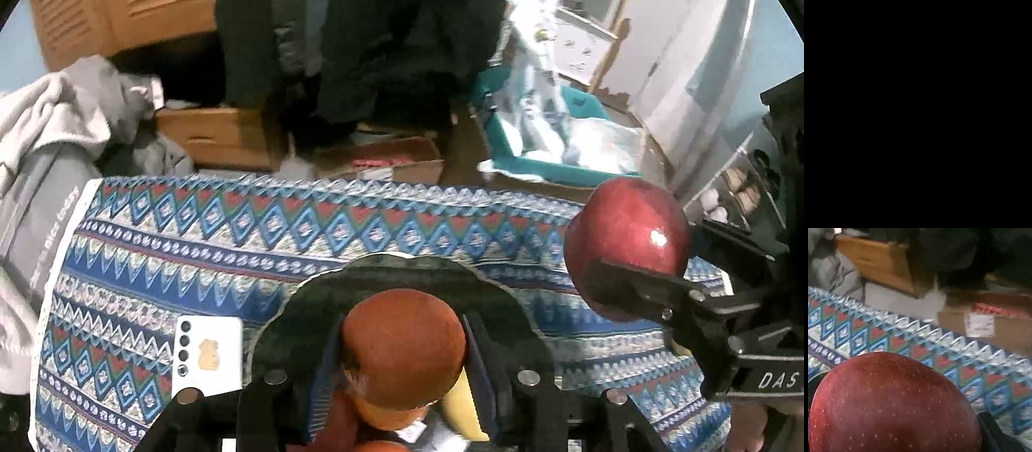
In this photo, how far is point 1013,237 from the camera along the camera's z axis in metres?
0.481

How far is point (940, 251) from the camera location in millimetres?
480

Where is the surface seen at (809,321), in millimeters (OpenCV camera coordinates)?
(-188, -32, 410)

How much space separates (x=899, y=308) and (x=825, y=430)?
84.1 cm

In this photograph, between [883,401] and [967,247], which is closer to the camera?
[883,401]

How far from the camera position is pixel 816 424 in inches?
3.38

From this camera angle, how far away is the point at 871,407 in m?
0.084

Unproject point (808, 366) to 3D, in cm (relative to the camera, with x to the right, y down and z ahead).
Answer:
(-17.5, 4.1, 37.9)

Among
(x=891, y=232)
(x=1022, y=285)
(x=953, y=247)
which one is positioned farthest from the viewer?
(x=1022, y=285)

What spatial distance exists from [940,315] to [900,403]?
0.598 meters

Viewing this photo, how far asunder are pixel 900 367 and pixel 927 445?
1.22 inches

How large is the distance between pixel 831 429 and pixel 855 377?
0.068 ft

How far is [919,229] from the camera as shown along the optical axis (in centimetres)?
53.9

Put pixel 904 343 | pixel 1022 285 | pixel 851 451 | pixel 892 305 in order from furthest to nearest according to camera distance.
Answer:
pixel 892 305 → pixel 1022 285 → pixel 904 343 → pixel 851 451

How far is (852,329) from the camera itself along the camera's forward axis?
381 millimetres

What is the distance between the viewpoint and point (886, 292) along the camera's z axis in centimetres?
96.1

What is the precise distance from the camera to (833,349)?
0.382 metres

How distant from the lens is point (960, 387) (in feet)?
1.012

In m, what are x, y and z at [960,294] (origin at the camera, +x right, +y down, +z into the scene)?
(0.117, -0.132, 0.736)

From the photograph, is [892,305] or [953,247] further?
[892,305]

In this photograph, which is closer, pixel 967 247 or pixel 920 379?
pixel 920 379

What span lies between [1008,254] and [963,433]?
0.520 metres

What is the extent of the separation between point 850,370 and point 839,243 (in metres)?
0.912
